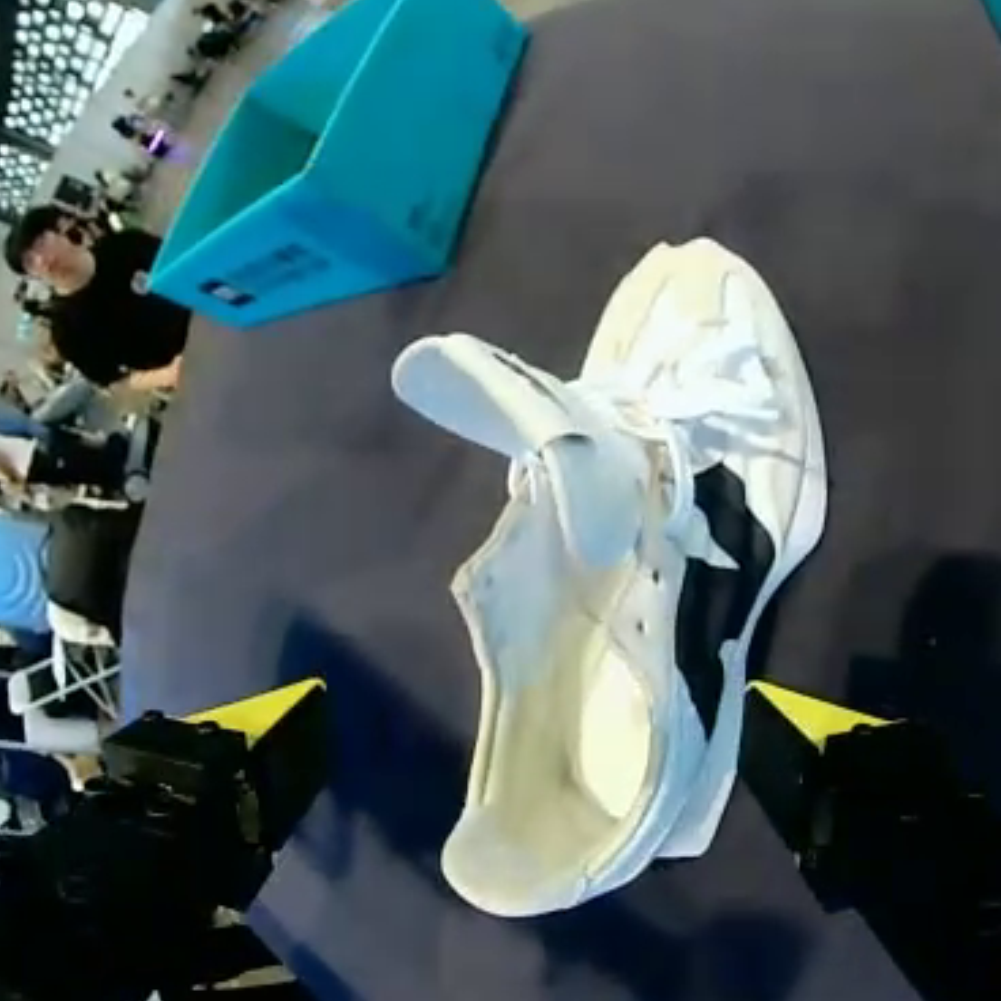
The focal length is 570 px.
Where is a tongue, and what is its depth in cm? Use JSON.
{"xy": [515, 412], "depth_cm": 12.1}
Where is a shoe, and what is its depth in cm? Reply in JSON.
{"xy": [667, 480], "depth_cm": 17.1}
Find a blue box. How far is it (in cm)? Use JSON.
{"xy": [333, 183], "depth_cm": 31.1}
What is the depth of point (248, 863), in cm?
6.3
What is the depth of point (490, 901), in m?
0.16
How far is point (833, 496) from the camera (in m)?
0.23
